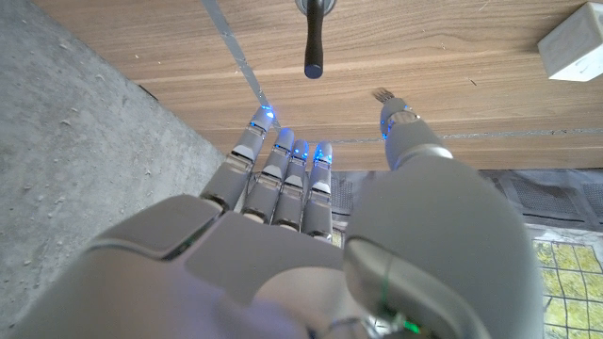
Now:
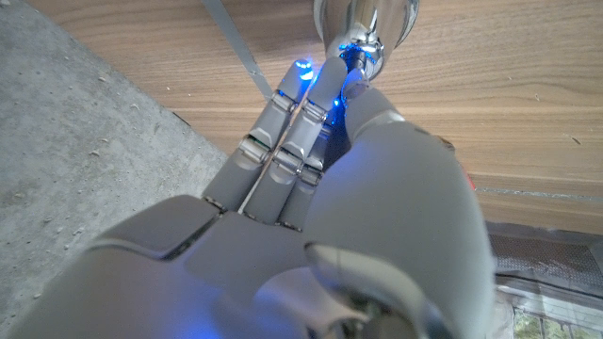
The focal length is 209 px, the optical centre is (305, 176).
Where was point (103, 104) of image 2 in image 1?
[67, 73]
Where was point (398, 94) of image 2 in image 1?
[348, 50]
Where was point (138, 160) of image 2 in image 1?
[110, 132]
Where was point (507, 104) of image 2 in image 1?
[425, 54]
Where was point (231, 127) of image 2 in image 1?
[201, 97]
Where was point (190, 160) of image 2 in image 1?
[161, 135]
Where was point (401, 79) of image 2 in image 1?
[350, 35]
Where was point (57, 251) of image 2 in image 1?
[42, 220]
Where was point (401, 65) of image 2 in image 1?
[348, 22]
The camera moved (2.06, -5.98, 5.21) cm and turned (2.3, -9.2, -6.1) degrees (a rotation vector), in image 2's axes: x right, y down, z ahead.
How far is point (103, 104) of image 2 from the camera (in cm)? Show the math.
In image 1: (67, 73)
Lens distortion: small, but non-square pixels can throw off triangulation
Estimated depth ≈ 29.9 cm
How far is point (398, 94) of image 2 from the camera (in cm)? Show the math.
In image 1: (348, 50)
Lens distortion: small, but non-square pixels can throw off triangulation
Estimated depth ≈ 24.2 cm
